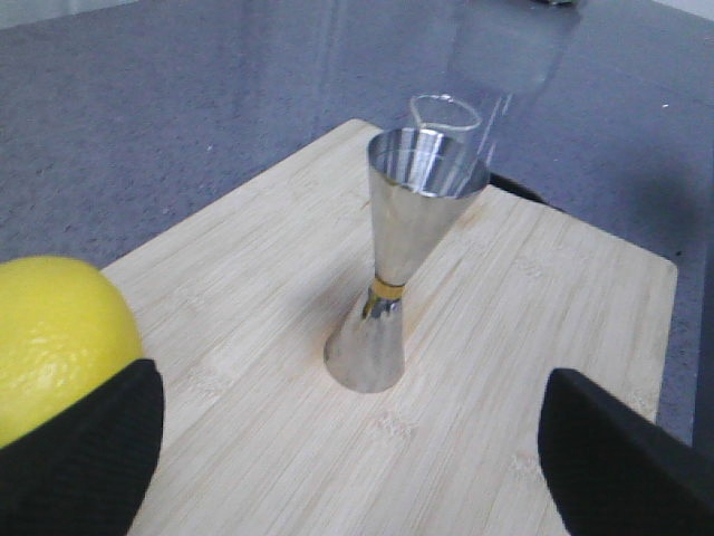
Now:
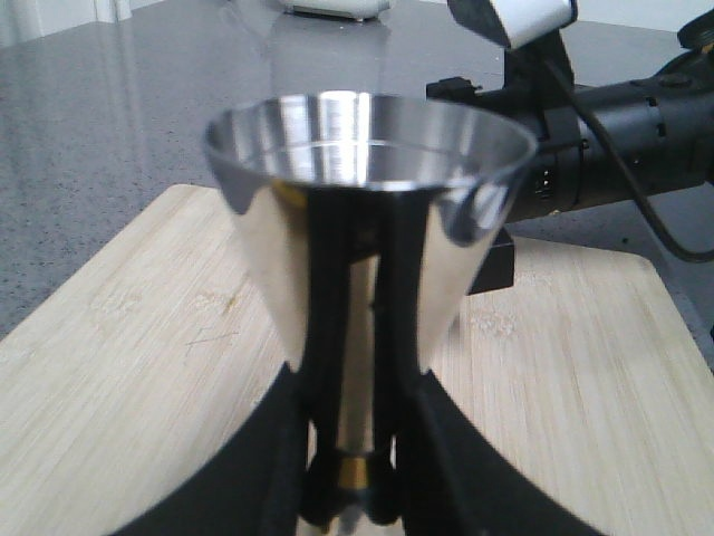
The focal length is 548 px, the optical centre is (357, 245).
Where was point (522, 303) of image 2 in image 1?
[558, 262]
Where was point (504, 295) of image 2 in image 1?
[548, 254]
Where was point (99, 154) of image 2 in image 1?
[309, 83]
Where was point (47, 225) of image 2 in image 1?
[270, 124]
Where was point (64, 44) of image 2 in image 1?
out of view
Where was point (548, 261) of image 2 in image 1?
[595, 244]
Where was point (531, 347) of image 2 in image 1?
[546, 287]
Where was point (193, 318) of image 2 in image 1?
[344, 205]
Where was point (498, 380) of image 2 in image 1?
[513, 296]
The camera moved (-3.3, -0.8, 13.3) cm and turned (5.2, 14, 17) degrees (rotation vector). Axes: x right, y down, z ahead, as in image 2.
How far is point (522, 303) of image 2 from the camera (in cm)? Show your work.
Same point in image 1: (558, 262)
Lens distortion: small
Without the rotation = (558, 262) rotated by (-5.2, -14, -17) degrees = (422, 272)
Shift in x = 422 - 522 = -100 px
Pixels from centre = 422 - 357 = 65 px
Depth = (focal length × move right - pixels from centre × move ahead) / shift = (548 × (-3.3) - 65 × 13.3) / (-100) = (-1808.4 - 864.5) / (-100) = -2672.9 / (-100) = 26.7 cm
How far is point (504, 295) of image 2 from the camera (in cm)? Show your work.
Same point in image 1: (548, 254)
Lens distortion: small
Without the rotation = (548, 254) rotated by (-5.2, -14, -17) degrees = (411, 267)
Shift in x = 411 - 504 = -93 px
Pixels from centre = 411 - 357 = 54 px
Depth = (focal length × move right - pixels from centre × move ahead) / shift = (548 × (-3.3) - 54 × 13.3) / (-93) = (-1808.4 - 718.2) / (-93) = -2526.6 / (-93) = 27.2 cm
